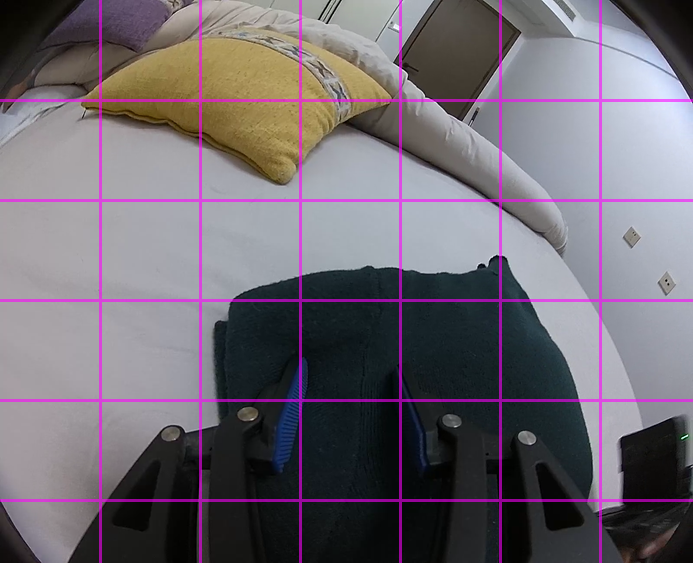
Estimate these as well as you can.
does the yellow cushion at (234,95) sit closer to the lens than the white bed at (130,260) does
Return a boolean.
False
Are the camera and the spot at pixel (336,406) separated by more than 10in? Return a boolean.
False
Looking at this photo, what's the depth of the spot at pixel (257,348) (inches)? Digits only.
4.4
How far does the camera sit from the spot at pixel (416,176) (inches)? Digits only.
15.8
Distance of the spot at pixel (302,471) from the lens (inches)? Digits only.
3.6
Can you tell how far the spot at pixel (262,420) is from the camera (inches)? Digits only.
3.0
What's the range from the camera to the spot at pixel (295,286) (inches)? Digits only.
5.1
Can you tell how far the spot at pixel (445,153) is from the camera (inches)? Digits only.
18.8
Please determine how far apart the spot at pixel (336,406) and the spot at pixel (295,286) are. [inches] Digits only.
2.4
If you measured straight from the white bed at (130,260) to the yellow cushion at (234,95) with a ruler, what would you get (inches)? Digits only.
7.9
